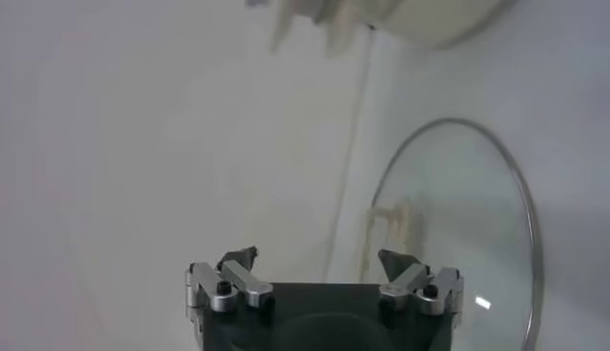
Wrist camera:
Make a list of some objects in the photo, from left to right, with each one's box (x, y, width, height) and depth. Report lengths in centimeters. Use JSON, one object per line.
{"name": "glass pot lid", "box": [360, 118, 183, 233], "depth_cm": 29.4}
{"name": "cream round object", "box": [372, 0, 133, 47], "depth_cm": 27.8}

